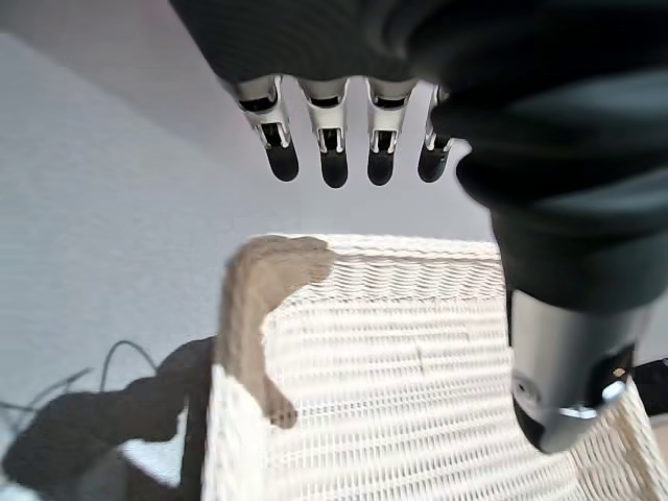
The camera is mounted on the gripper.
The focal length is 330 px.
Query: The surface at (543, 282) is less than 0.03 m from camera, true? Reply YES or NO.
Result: NO
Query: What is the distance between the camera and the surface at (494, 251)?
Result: 0.326 m
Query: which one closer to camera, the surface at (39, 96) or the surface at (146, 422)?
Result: The surface at (146, 422)
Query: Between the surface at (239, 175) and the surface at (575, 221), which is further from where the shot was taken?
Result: The surface at (239, 175)
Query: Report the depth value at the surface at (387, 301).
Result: 0.337 m
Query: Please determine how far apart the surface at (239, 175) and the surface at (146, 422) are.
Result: 0.264 m
